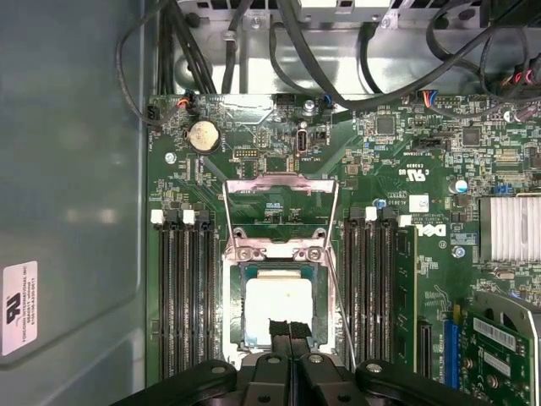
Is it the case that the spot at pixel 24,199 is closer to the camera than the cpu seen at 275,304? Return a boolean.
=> true
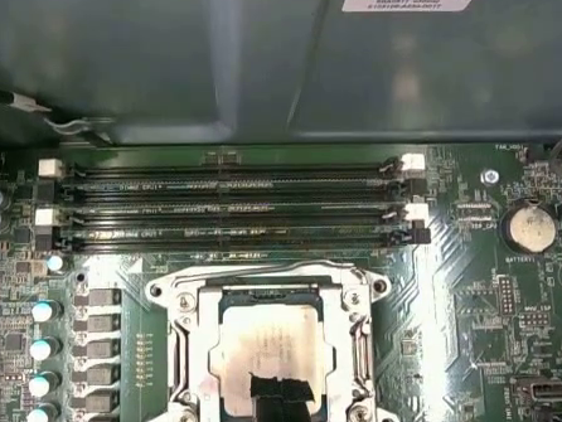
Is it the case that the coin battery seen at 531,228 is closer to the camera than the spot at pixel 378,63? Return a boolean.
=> false
